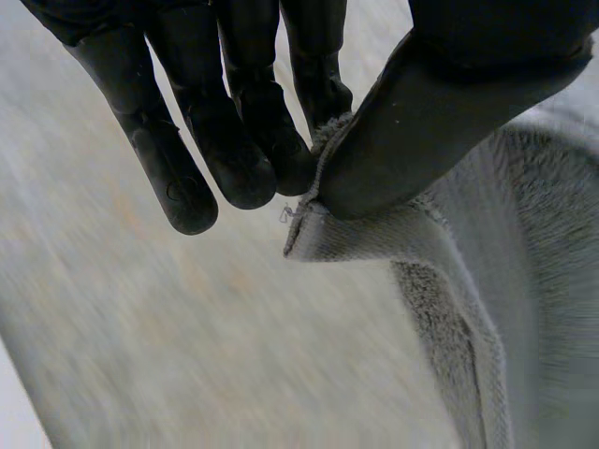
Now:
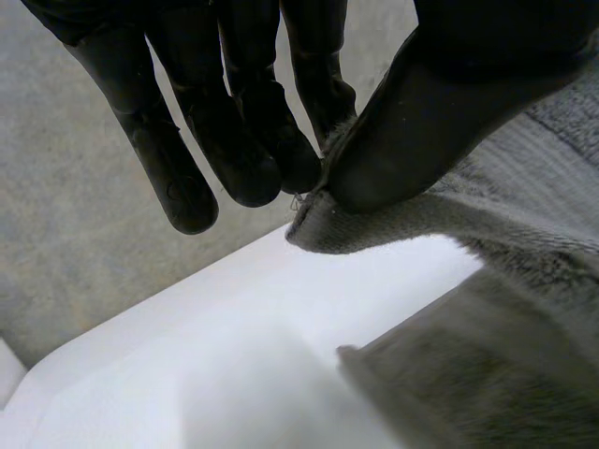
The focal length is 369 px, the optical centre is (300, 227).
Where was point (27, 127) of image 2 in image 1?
[187, 413]
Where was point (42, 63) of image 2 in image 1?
[200, 352]
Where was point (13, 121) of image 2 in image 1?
[176, 409]
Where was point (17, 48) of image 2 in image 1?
[182, 344]
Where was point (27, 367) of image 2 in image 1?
out of view
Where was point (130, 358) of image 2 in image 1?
out of view
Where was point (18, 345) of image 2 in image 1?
out of view
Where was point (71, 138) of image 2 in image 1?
[222, 416]
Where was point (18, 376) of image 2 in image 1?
out of view
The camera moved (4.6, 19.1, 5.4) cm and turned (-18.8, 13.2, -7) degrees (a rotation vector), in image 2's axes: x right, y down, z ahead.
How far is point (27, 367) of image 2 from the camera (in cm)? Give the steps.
In image 1: out of view, so can't triangulate
Depth by eye ~ 49.2 cm
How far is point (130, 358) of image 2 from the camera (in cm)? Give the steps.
In image 1: out of view, so can't triangulate
Depth by eye ~ 39.3 cm
